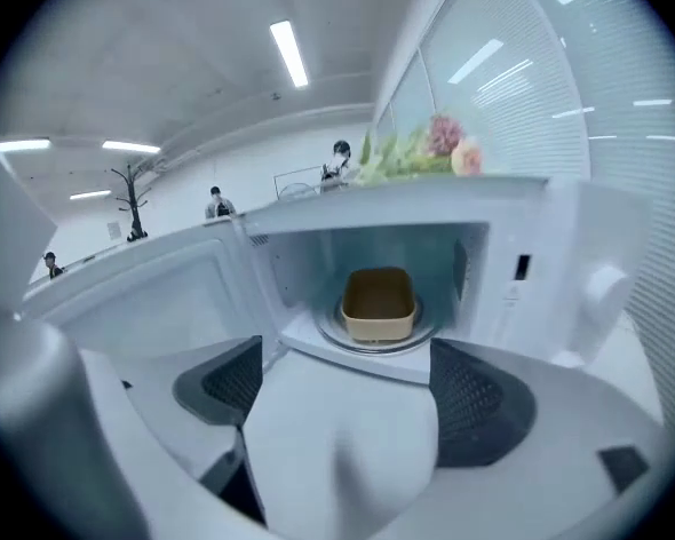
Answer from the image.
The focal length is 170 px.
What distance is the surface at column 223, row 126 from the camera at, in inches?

92.3 inches

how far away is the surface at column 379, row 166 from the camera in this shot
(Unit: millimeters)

200 millimeters

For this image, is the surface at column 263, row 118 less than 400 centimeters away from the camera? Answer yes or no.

Yes

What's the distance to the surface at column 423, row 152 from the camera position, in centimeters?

18.6 centimeters

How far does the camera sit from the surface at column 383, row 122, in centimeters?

202.3 centimeters

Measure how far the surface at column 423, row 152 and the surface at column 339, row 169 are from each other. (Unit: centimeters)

145.4 centimeters

